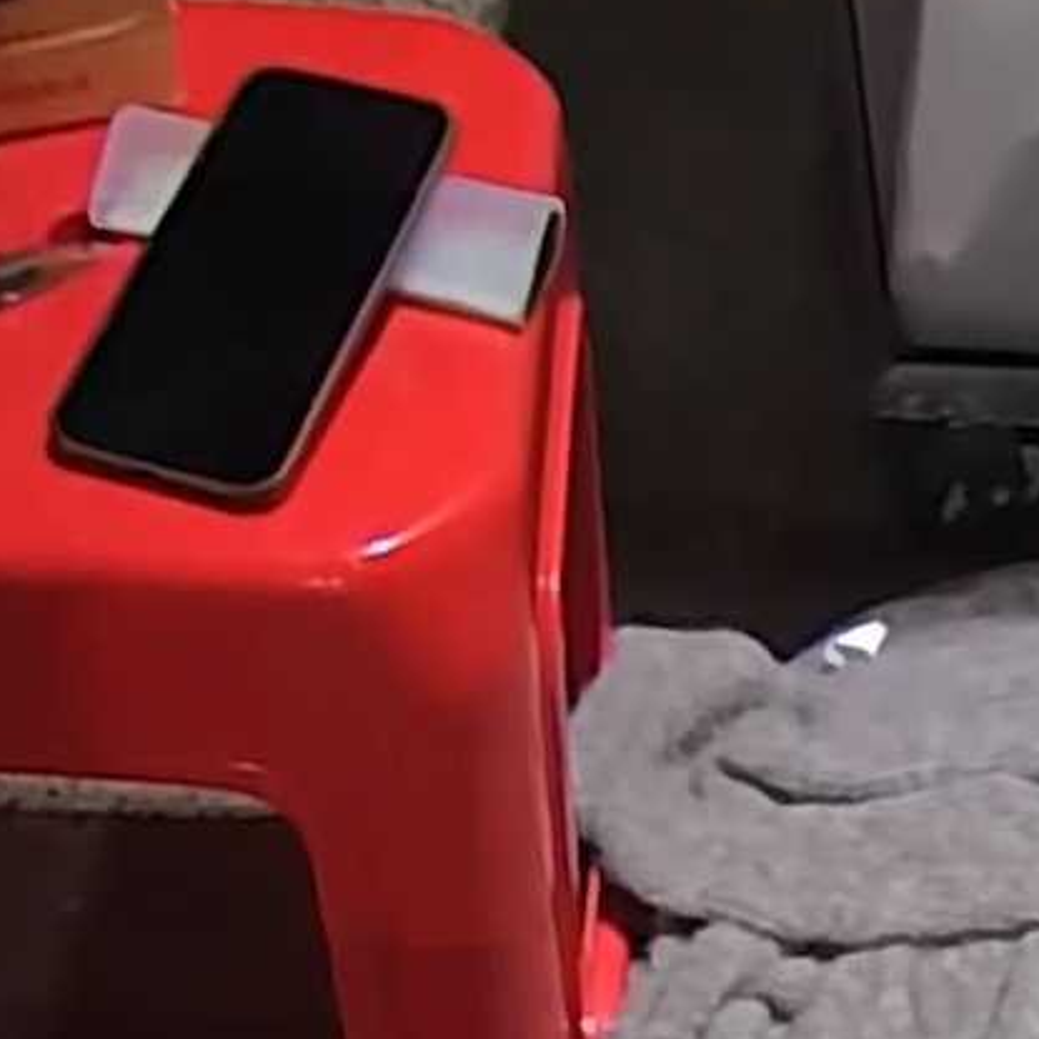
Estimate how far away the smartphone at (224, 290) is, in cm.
59.9
